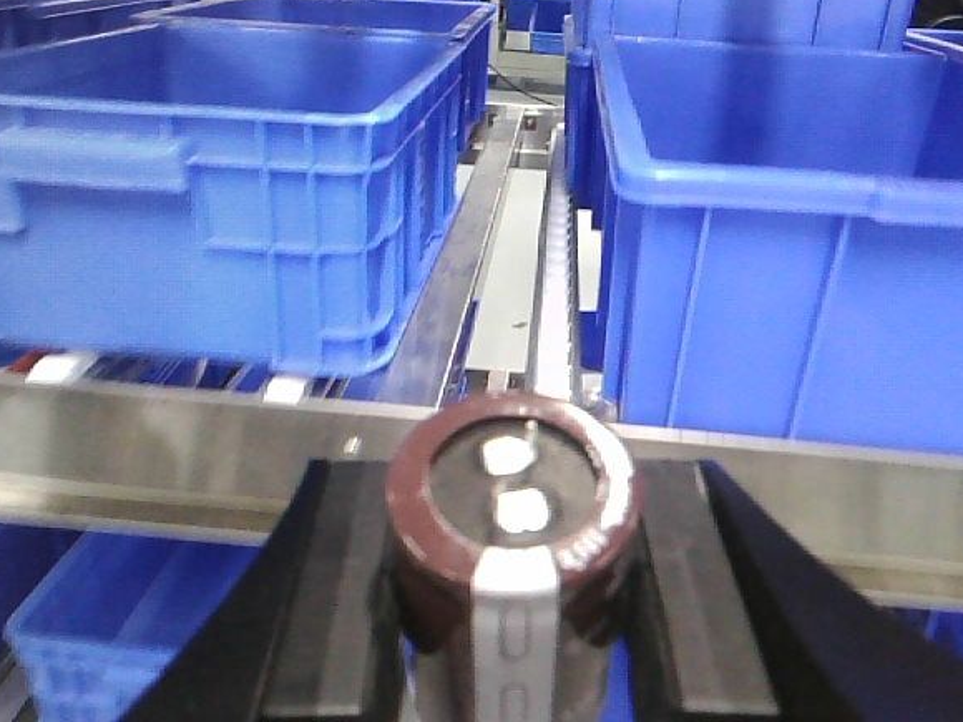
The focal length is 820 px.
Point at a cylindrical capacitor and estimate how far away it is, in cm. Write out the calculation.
Location: (512, 498)
Edge pixels: (397, 557), (630, 557)
Size in pixels = 630 - 397 = 233 px
Physical size ≈ 2.5 cm
Distance from the camera = focal length · physical size / size in pixels = 820 · 2.5 / 233 = 8.8 cm
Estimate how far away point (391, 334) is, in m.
0.53
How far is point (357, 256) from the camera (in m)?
0.47
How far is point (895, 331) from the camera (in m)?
0.41
